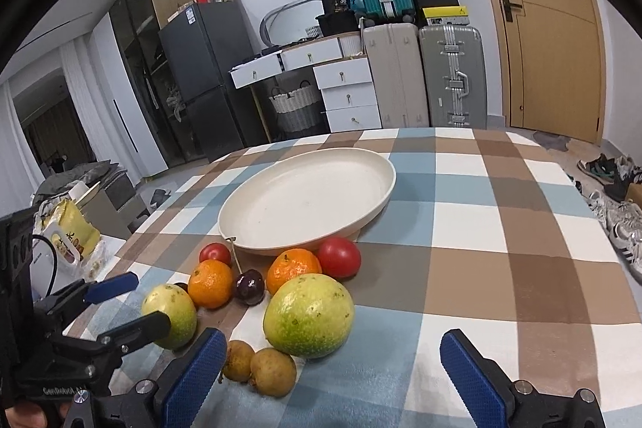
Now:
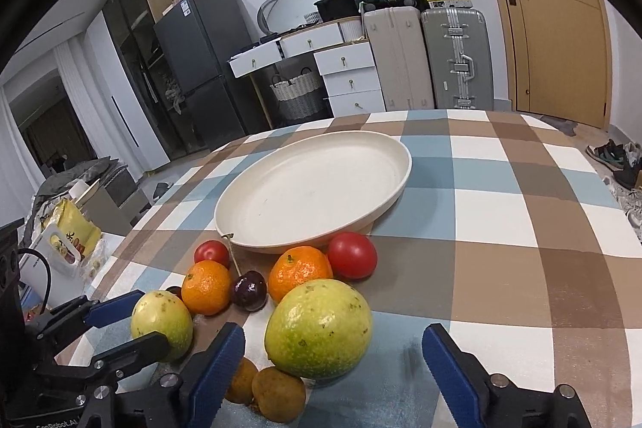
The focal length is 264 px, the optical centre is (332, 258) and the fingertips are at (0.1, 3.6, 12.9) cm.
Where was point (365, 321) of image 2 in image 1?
[346, 307]
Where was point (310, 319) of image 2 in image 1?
[301, 303]
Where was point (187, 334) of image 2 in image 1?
[192, 323]
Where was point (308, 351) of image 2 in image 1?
[299, 328]
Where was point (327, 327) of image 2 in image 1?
[315, 309]
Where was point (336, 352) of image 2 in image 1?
[322, 331]
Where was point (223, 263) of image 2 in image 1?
[226, 263]
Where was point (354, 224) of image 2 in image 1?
[343, 230]
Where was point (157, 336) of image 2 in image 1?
[160, 315]
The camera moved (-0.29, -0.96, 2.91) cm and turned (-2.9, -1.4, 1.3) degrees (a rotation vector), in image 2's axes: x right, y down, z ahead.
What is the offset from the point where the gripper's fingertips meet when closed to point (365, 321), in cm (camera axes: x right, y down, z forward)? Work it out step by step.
Match in image 1: (346, 307)
Lens distortion: small
Corrected for the turn = (346, 307) rotated by (2.9, 1.4, -1.3) degrees = (353, 293)
Parallax in y = 293 − 321 = -28 px
Pixels from centre = 293 − 258 = 35 px
Depth = (focal length × move down − pixels from centre × move ahead) ÷ parallax = (264 × (-0.96) − 35 × 2.91) ÷ (-28) = (-253.44 − 101.85) ÷ (-28) = -355.29 ÷ (-28) = 12.7 cm
Right of the camera = (x − centre x) × depth ÷ focal length = (365 − 332) × 12.7 ÷ 264 = 1.6 cm
Down from the camera = (y − centre y) × depth ÷ focal length = (321 − 258) × 12.7 ÷ 264 = 3.0 cm
From the fingertips = (right, down, depth) − fingertips = (1.6, 3.0, 12.7) − (0.1, 3.6, 12.9) = (1.5, -0.6, -0.2) cm
Between the fingers? yes
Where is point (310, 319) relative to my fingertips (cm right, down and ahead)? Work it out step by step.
Match in image 1: (301, 303)
Lens distortion: small
Corrected for the turn = (301, 303) rotated by (2.9, 1.4, -1.3) degrees = (309, 290)
Parallax in y = 290 − 319 = -29 px
Pixels from centre = 290 − 258 = 32 px
Depth = (focal length × move down − pixels from centre × move ahead) ÷ parallax = (264 × (-0.96) − 32 × 2.91) ÷ (-29) = (-253.44 − 93.12) ÷ (-29) = -346.56 ÷ (-29) = 12.0 cm
Right of the camera = (x − centre x) × depth ÷ focal length = (310 − 332) × 12.0 ÷ 264 = -1.0 cm
Down from the camera = (y − centre y) × depth ÷ focal length = (319 − 258) × 12.0 ÷ 264 = 2.8 cm
From the fingertips = (right, down, depth) − fingertips = (-1.0, 2.8, 12.0) − (0.1, 3.6, 12.9) = (-1.1, -0.8, -0.9) cm
Between the fingers? maybe
